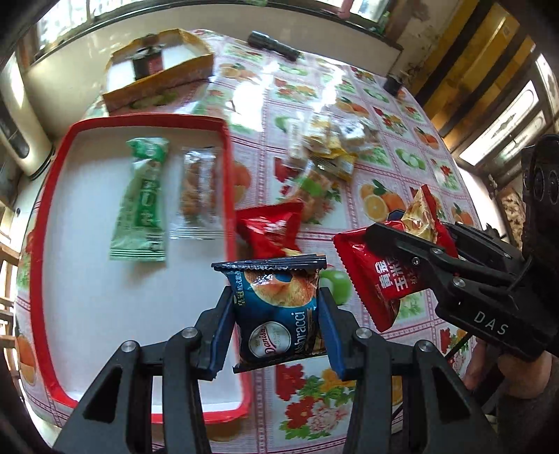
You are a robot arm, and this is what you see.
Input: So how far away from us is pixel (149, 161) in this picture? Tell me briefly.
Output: 161 mm or so.
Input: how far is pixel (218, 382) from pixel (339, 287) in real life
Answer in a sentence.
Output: The distance is about 155 mm.
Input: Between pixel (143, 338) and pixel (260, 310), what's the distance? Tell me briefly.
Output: Just about 119 mm.
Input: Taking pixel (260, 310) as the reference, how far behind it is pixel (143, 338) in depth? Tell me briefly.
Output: Just about 36 mm.
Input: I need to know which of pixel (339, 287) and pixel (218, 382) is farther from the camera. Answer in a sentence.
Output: My answer is pixel (339, 287).
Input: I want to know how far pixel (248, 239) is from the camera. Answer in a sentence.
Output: That's 188 mm.
